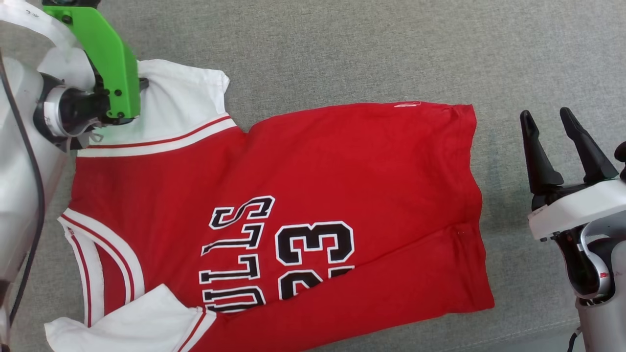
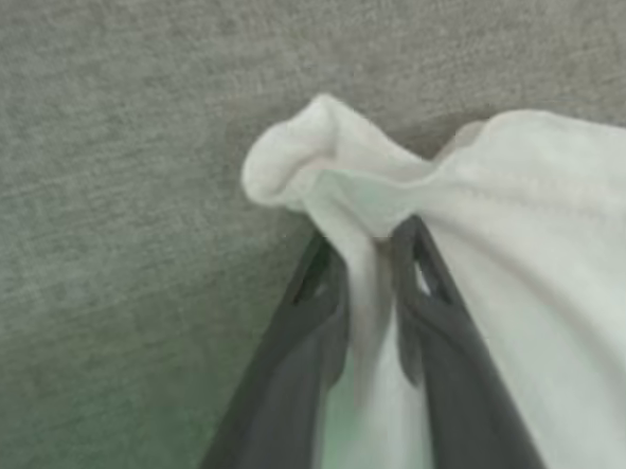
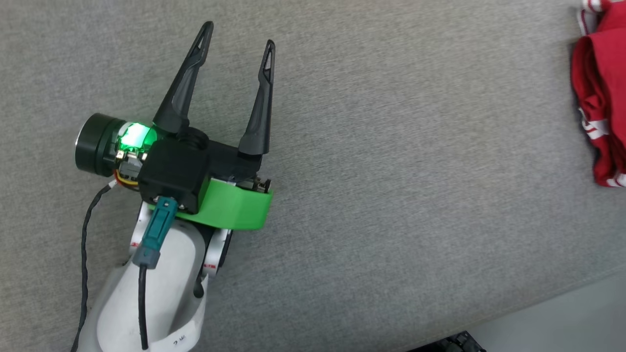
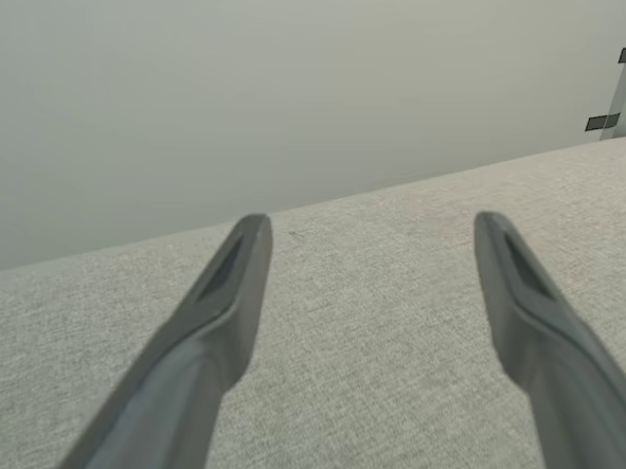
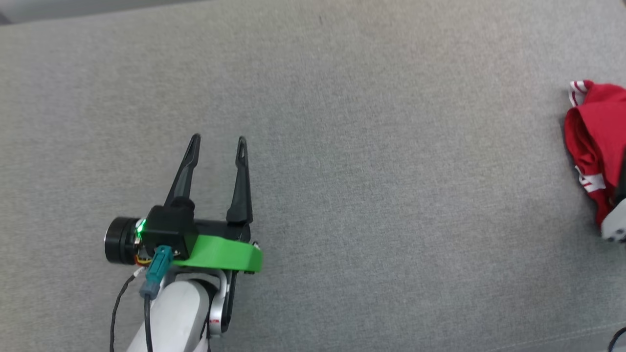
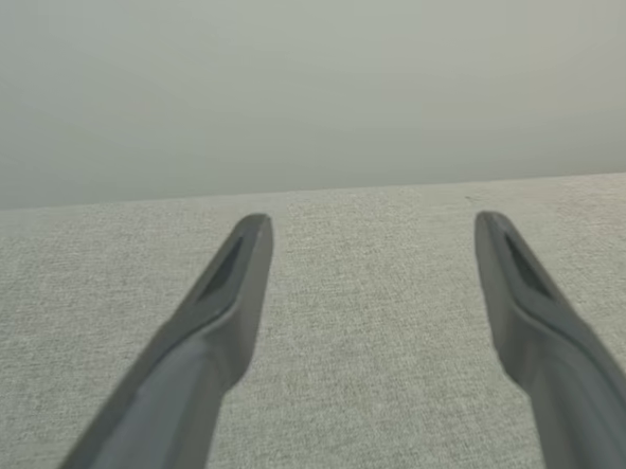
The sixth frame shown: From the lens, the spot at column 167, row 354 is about 7.4 centimetres away.
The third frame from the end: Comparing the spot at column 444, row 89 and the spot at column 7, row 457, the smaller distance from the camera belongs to the spot at column 7, row 457.
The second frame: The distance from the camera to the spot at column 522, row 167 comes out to 9.5 centimetres.
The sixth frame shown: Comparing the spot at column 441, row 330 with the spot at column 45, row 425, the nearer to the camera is the spot at column 45, row 425.
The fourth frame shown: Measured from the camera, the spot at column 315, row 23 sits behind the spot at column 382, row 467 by 29.7 centimetres.
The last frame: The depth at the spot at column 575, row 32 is 53.1 centimetres.
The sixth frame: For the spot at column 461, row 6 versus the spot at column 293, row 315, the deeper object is the spot at column 461, row 6.
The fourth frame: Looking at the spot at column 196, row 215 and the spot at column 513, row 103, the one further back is the spot at column 513, row 103.
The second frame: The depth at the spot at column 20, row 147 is 8.5 centimetres.
